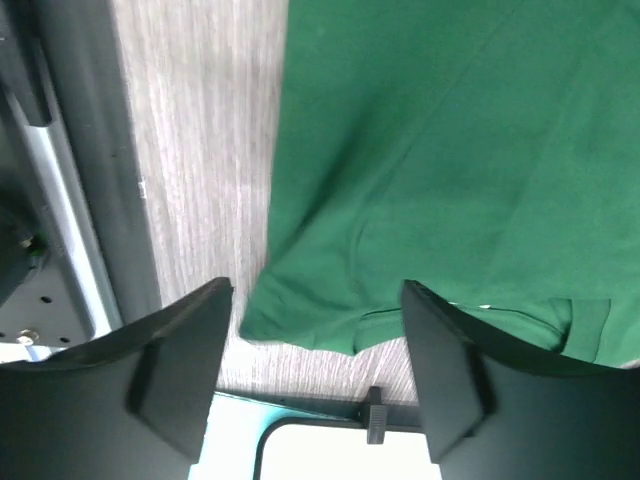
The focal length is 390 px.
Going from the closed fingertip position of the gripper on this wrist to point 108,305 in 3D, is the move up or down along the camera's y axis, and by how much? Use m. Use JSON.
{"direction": "down", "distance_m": 0.025}

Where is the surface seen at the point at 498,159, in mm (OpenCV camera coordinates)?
(82, -37, 182)

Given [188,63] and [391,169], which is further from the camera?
[391,169]

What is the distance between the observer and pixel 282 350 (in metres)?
0.280

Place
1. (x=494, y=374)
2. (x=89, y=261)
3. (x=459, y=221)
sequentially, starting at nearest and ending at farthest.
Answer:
(x=494, y=374)
(x=459, y=221)
(x=89, y=261)

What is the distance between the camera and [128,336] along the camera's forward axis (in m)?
0.086

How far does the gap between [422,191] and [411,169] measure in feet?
0.047

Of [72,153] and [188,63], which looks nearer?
[188,63]

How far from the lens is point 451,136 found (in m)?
0.174

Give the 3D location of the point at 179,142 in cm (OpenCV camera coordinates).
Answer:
(-6.4, -4.4, 17.7)

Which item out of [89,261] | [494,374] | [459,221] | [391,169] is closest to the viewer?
[494,374]

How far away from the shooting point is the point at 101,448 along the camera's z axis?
0.066 m

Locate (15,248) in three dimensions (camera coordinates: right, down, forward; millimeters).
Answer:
(-147, 4, 186)

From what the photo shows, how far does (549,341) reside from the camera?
26.7 centimetres

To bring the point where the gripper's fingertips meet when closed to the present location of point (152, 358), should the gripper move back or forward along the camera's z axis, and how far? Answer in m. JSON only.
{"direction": "back", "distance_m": 0.070}

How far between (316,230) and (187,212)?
6.7 centimetres

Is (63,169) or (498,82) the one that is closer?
(498,82)

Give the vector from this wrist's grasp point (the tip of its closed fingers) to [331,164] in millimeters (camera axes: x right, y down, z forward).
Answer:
(7, -53, 34)

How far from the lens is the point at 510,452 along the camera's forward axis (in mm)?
67

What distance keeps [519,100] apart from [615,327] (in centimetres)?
18.8

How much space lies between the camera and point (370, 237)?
0.212 m

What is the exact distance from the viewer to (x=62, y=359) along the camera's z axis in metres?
0.069

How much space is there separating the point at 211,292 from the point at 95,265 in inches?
5.90

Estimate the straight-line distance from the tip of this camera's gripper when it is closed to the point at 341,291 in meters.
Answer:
0.087

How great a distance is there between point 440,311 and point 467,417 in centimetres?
3.0

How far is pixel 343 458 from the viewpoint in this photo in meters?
0.299

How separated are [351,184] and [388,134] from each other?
1.17 inches
